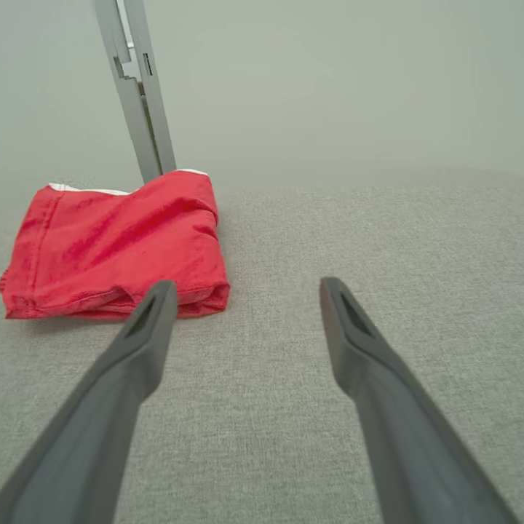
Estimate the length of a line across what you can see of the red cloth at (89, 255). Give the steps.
True span ≈ 15.2 cm
Edge pixels: (9, 265), (216, 240)
Span in pixels = √((216 − 9)² + (265 − 240)²) = 209 px
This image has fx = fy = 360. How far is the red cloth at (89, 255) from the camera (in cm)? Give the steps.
Distance = focal length × true span / span in pixels = 360 × 15.2 / 209 = 26.2 cm
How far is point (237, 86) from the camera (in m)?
0.643
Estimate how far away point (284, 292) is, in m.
0.264
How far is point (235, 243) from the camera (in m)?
0.323
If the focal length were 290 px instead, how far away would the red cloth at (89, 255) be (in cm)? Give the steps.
Distance = focal length × true span / span in pixels = 290 × 15.2 / 209 = 21.1 cm
